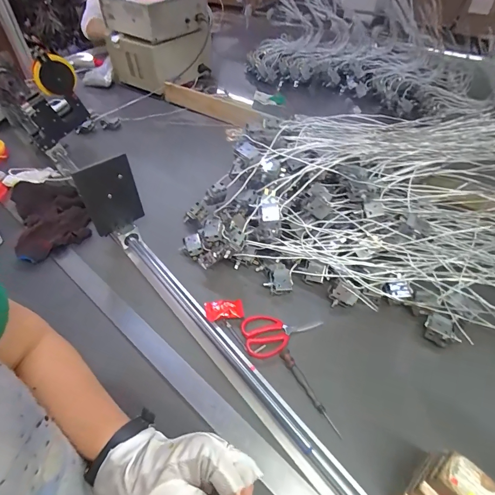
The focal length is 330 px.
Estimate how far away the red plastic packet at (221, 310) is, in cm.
58.9
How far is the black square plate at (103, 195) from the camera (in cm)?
63.0
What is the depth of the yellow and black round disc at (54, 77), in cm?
83.3
